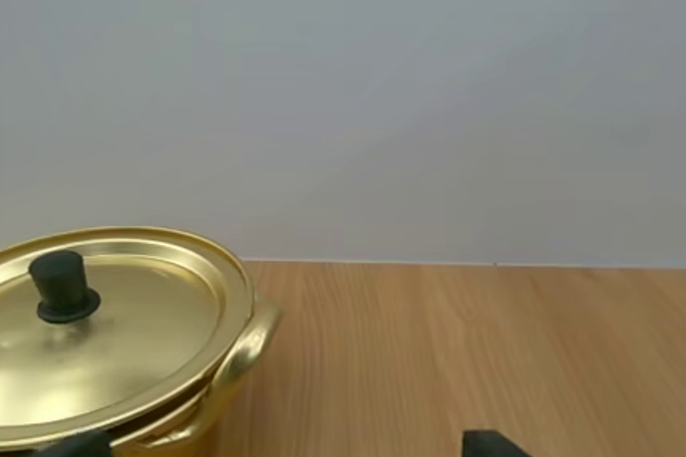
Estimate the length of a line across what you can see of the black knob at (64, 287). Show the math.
True span ≈ 3.2 cm
Opposite edges: (55, 252), (73, 322)
Apparent span = sqrt((73 - 55)^2 + (322 - 252)^2) = 72 px
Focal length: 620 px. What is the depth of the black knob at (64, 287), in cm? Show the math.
Distance from the camera = focal length * true span / apparent span = 620 * 3.2 / 72 = 27.6 cm
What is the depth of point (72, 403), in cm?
23.6
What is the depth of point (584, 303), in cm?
45.5
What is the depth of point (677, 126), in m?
0.447
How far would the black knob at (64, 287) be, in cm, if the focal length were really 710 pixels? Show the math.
Distance from the camera = focal length * true span / apparent span = 710 * 3.2 / 72 = 31.6 cm
